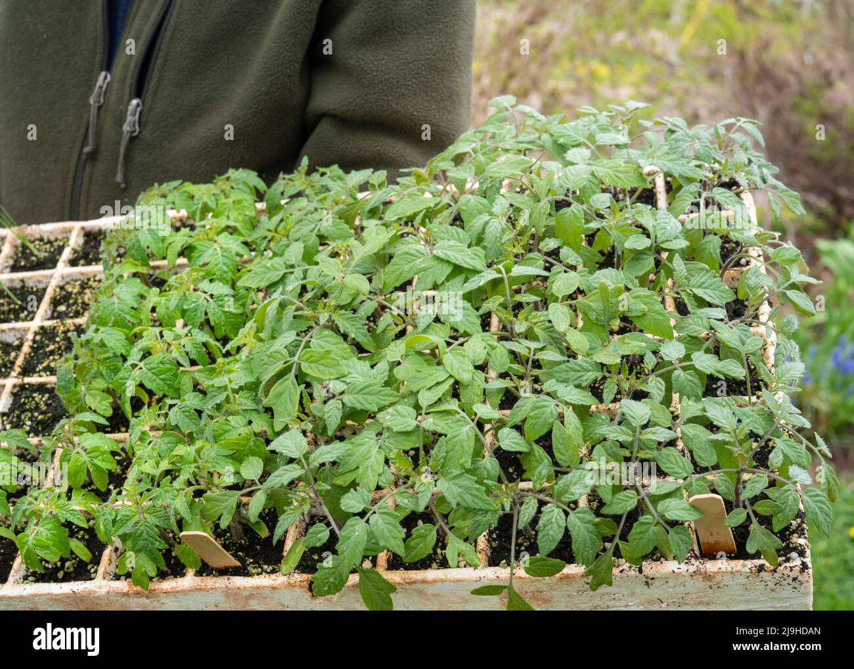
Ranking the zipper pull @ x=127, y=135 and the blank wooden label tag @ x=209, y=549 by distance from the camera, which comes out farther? I think the zipper pull.
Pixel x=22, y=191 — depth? I'd estimate 972mm.
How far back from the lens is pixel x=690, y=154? Pixel x=690, y=154 sits about 683mm away.
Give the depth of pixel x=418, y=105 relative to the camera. The depth is 881mm.
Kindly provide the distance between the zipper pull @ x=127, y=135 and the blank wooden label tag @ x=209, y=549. ~404mm
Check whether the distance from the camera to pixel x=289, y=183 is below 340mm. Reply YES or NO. NO
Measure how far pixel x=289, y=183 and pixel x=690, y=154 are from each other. Somewhere around 236mm.
